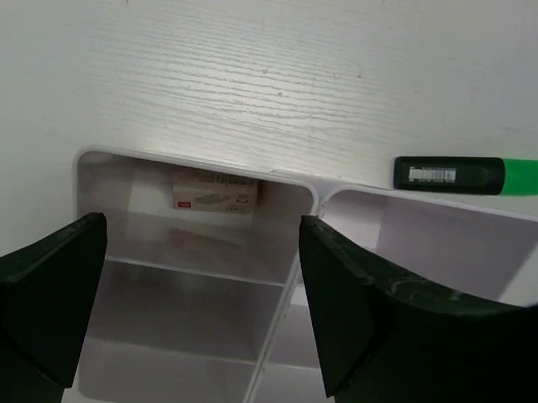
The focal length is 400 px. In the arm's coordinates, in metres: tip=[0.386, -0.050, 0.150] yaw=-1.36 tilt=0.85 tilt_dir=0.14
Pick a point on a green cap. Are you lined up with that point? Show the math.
Green cap: at (524, 177)
Spot straight below the gripper: (195, 196)
Error right in the image ≈ 0.232 m
Error up in the image ≈ 0.013 m
Image right, in the arm's axes = (cos(yaw), sin(yaw)) = (cos(-1.36), sin(-1.36)) = (0.209, -0.978)
Image up, in the arm's axes = (-sin(yaw), cos(yaw)) = (0.978, 0.209)
Move = error right * image right + error up * image up = 0.232 * (0.209, -0.978) + 0.013 * (0.978, 0.209) = (0.061, -0.224) m
Goal = tip + move = (0.386, -0.050) + (0.061, -0.224) = (0.447, -0.274) m
Distance to move = sqrt(0.061^2 + (-0.224)^2) = 0.232 m
Lined up (within 0.02 m)? 0.232 >= 0.02, so no
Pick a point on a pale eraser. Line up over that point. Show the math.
Pale eraser: at (216, 195)
Spot straight below the gripper: (195, 196)
Error right in the image ≈ 0.015 m
Error up in the image ≈ 0.001 m
Image right, in the arm's axes = (cos(yaw), sin(yaw)) = (cos(-1.36), sin(-1.36)) = (0.209, -0.978)
Image up, in the arm's axes = (-sin(yaw), cos(yaw)) = (0.978, 0.209)
Move = error right * image right + error up * image up = 0.015 * (0.209, -0.978) + 0.001 * (0.978, 0.209) = (0.004, -0.014) m
Goal = tip + move = (0.386, -0.050) + (0.004, -0.014) = (0.390, -0.064) m
Distance to move = sqrt(0.004^2 + (-0.014)^2) = 0.015 m
Lined up before the move (within 0.02 m)? 0.015 < 0.02, so yes
